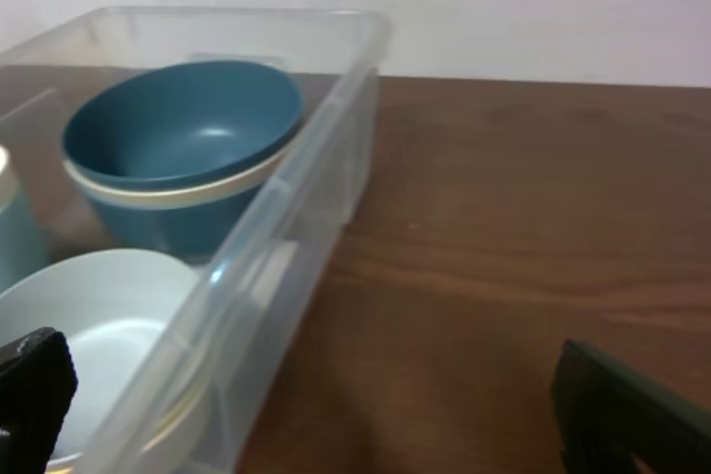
What distance along the pointing axis separates the jaws from the dark blue bowl seen at (194, 120) (cm)?
=> 33.9 centimeters
Do we move right or left to line up with the dark blue bowl seen at (194, 120)?
=> left
I'm aiming for the container seen at (5, 103): left or right from here?
=> left
What is the depth value of the container seen at (5, 103) (cm)?
=> 37.0 centimeters
